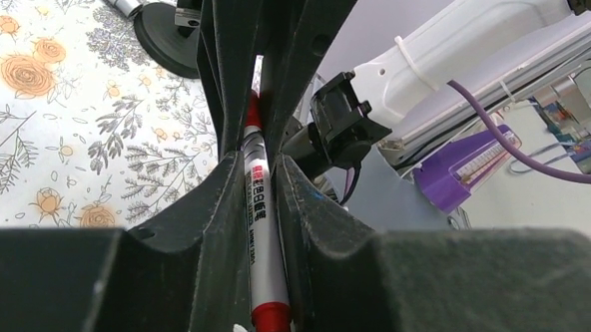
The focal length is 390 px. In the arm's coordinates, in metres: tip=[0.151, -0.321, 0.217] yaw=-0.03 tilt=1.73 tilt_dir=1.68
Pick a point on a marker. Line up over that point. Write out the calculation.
Marker: pixel (268, 285)
Going straight down, the gripper lands at: (258, 164)
Gap right in the image: about -0.004 m
Gap up in the image: about -0.054 m
Image right, in the arm's axes = (cos(yaw), sin(yaw)) = (cos(-0.03), sin(-0.03)) = (1.000, -0.030)
Image up, in the arm's axes = (-sin(yaw), cos(yaw)) = (0.030, 1.000)
Move = gap right * image right + gap up * image up = -0.004 * (1.000, -0.030) + (-0.054) * (0.030, 1.000) = (-0.006, -0.054) m
Goal = tip + move = (0.151, -0.321) + (-0.006, -0.054) = (0.145, -0.375) m
Distance to move = sqrt((-0.006)^2 + (-0.054)^2) = 0.054 m
Lined up before moving (within 0.02 m)? 0.054 >= 0.02, so no
